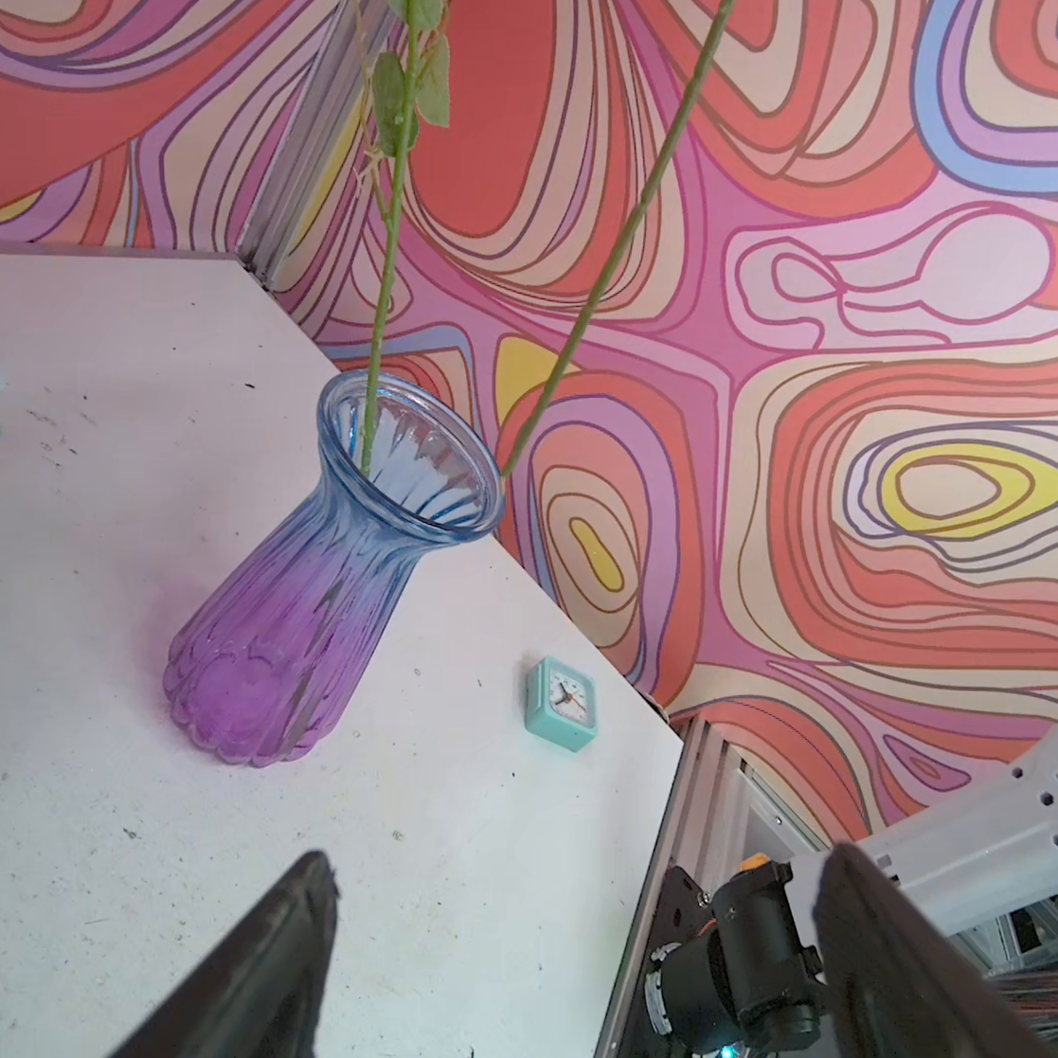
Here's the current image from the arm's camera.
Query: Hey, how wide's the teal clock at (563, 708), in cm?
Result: 6.8 cm
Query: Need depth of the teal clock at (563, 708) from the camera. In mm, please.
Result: 557 mm
